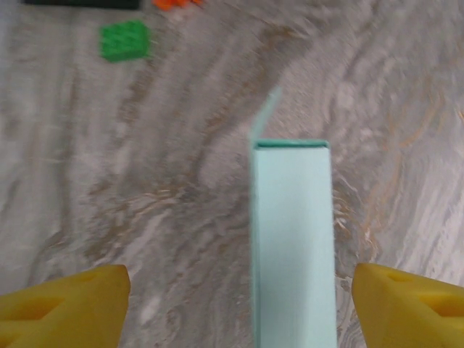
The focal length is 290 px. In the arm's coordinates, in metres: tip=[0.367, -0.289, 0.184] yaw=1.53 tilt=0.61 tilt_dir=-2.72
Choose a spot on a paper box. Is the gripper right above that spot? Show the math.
Paper box: at (292, 239)
Spot straight below the gripper: (274, 250)
Offset right in the image ≈ 0.010 m
Offset up in the image ≈ 0.006 m
Image right, in the arm's axes = (cos(yaw), sin(yaw)) = (cos(1.53), sin(1.53)) = (0.041, 0.999)
Image up, in the arm's axes = (-sin(yaw), cos(yaw)) = (-0.999, 0.041)
Move = offset right × image right + offset up × image up = 0.010 × (0.041, 0.999) + 0.006 × (-0.999, 0.041) = (-0.006, 0.010) m
Target = tip + move = (0.367, -0.289) + (-0.006, 0.010) = (0.361, -0.279) m
Length of the move = √((-0.006)² + 0.010²) = 0.012 m
Lined up (within 0.02 m)? 0.012 < 0.02, so yes
